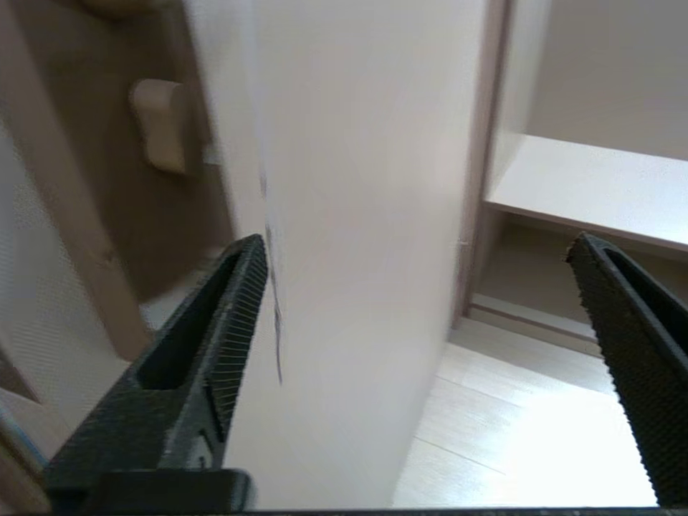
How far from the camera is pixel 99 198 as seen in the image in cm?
17.4

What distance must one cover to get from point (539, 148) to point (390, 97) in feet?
3.134

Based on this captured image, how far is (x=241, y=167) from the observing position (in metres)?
0.284

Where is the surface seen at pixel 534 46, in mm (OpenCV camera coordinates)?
(473, -524, 1126)

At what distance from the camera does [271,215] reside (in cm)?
32.2

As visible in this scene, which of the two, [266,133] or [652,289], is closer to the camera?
[652,289]

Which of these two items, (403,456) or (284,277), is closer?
(284,277)

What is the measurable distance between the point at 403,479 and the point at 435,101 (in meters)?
0.817

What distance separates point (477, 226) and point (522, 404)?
0.464 meters

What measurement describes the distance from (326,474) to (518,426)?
728 mm

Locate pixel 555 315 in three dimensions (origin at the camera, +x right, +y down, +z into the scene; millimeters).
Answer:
(605, 164, 1292)

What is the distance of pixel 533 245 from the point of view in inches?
59.33

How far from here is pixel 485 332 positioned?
1.310 meters

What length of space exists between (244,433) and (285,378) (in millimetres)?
61

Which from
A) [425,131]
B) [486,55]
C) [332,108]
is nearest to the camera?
[332,108]

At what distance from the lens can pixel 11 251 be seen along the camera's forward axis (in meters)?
0.169

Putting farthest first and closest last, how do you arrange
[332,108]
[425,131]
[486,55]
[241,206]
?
[486,55] > [425,131] > [332,108] > [241,206]

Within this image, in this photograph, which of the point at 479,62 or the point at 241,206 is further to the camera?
the point at 479,62

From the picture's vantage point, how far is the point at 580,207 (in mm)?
1091

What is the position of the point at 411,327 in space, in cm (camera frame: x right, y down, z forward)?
(11.7, 12.1, 80.8)

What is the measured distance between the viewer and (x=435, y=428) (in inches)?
44.00

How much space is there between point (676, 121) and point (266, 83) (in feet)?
4.150

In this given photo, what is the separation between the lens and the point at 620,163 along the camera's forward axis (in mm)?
1205
